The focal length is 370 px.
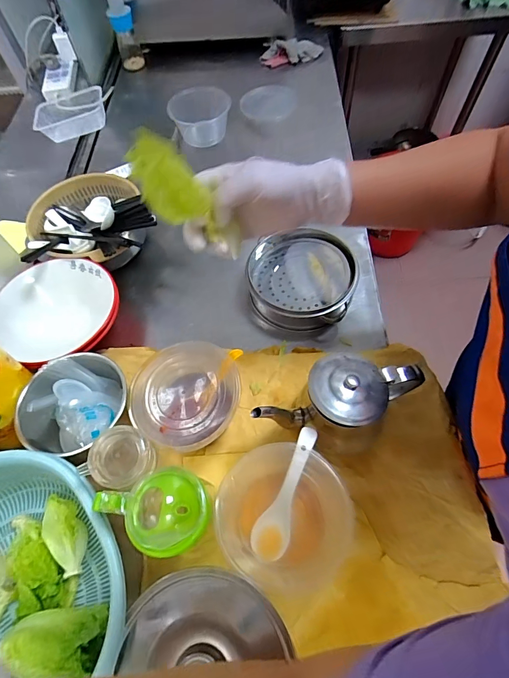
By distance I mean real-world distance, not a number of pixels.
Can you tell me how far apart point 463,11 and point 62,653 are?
2034mm

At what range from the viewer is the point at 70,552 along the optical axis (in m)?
0.43

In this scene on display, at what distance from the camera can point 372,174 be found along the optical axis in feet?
1.22

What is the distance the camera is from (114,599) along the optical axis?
1.191 ft

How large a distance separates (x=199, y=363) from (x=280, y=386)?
0.443ft

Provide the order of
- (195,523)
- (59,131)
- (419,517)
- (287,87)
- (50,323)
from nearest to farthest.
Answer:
(195,523), (419,517), (50,323), (59,131), (287,87)

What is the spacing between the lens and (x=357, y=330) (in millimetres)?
629

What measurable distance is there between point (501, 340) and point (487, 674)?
21.0 cm

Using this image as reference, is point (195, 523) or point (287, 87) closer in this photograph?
point (195, 523)

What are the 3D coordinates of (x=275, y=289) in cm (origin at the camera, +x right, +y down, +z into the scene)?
(3.8, -9.0, 66.6)

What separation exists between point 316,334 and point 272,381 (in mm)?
127

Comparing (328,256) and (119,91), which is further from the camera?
(119,91)

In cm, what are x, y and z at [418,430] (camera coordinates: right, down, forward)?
(23.1, 12.8, 51.5)

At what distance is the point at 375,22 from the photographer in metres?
1.31

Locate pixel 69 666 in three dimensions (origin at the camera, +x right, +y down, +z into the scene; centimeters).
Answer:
(-18.2, 32.2, 35.9)

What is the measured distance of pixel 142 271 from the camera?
2.380 feet

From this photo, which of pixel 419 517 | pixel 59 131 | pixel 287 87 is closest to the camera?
pixel 419 517

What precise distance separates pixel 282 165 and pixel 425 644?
0.37m

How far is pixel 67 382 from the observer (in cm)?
50.3

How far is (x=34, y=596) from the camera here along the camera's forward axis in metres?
0.42

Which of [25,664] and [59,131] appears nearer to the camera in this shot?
[25,664]

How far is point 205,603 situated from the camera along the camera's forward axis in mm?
369

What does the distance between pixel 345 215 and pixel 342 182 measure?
3.4 centimetres
